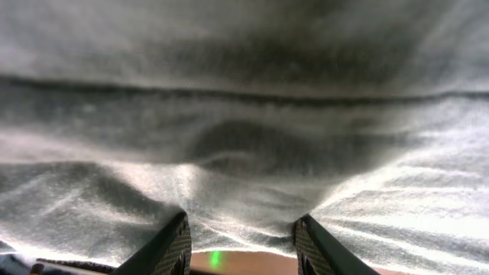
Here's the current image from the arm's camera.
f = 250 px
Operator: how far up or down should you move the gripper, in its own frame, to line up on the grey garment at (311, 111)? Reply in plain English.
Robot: 5.1 cm up in the wrist view.
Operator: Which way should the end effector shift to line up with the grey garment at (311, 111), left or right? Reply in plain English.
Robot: Looks like right.
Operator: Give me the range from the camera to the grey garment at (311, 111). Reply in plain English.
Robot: Maybe 6.3 cm.
